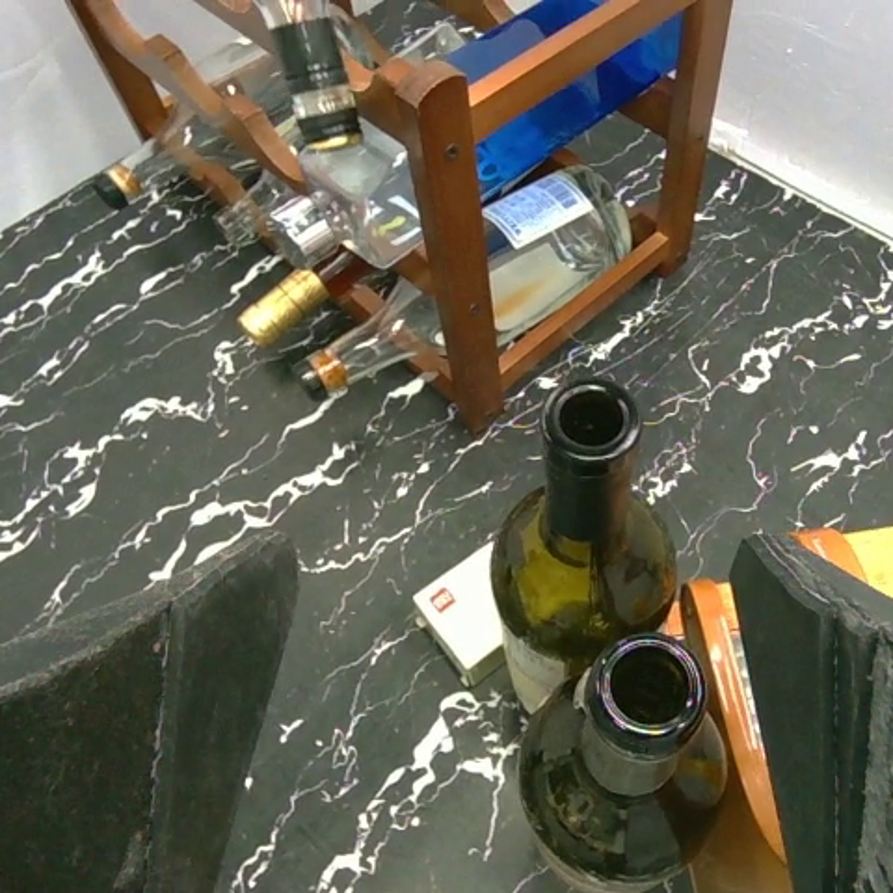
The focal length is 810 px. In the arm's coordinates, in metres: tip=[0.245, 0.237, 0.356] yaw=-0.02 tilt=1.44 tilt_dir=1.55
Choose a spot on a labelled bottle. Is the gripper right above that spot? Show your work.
Labelled bottle: pixel (583, 547)
Spot straight below the gripper: (548, 744)
Error right in the picture ≈ 0.013 m
Error up in the picture ≈ 0.054 m
Picture right, in the arm's axes = (cos(yaw), sin(yaw)) = (cos(-0.02), sin(-0.02)) = (1.000, -0.020)
Picture up, in the arm's axes = (-sin(yaw), cos(yaw)) = (0.020, 1.000)
Move = error right × picture right + error up × picture up = 0.013 × (1.000, -0.020) + 0.054 × (0.020, 1.000) = (0.014, 0.054) m
New position = tip + move = (0.245, 0.237) + (0.014, 0.054) = (0.259, 0.291) m
Distance to move = √(0.014² + 0.054²) = 0.056 m
Lined up (within 0.02 m)? 0.056 ≥ 0.02, so no
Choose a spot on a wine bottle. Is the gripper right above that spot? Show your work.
Wine bottle: pixel (620, 743)
Spot straight below the gripper: (548, 744)
Error right in the picture ≈ 0.020 m
Error up in the picture ≈ -0.021 m
Picture right, in the arm's axes = (cos(yaw), sin(yaw)) = (cos(-0.02), sin(-0.02)) = (1.000, -0.020)
Picture up, in the arm's axes = (-sin(yaw), cos(yaw)) = (0.020, 1.000)
Move = error right × picture right + error up × picture up = 0.020 × (1.000, -0.020) + (-0.021) × (0.020, 1.000) = (0.020, -0.021) m
New position = tip + move = (0.245, 0.237) + (0.020, -0.021) = (0.265, 0.216) m
Distance to move = √(0.020² + (-0.021)²) = 0.029 m
Lined up (within 0.02 m)? 0.029 ≥ 0.02, so no
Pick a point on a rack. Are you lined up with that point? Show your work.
Rack: pixel (434, 110)
Spot straight below the gripper: (548, 744)
Error right in the picture ≈ -0.045 m
Error up in the picture ≈ 0.246 m
Picture right, in the arm's axes = (cos(yaw), sin(yaw)) = (cos(-0.02), sin(-0.02)) = (1.000, -0.020)
Picture up, in the arm's axes = (-sin(yaw), cos(yaw)) = (0.020, 1.000)
Move = error right × picture right + error up × picture up = -0.045 × (1.000, -0.020) + 0.246 × (0.020, 1.000) = (-0.040, 0.247) m
New position = tip + move = (0.245, 0.237) + (-0.040, 0.247) = (0.205, 0.484) m
Distance to move = √((-0.040)² + 0.247²) = 0.250 m
Lined up (within 0.02 m)? 0.250 ≥ 0.02, so no
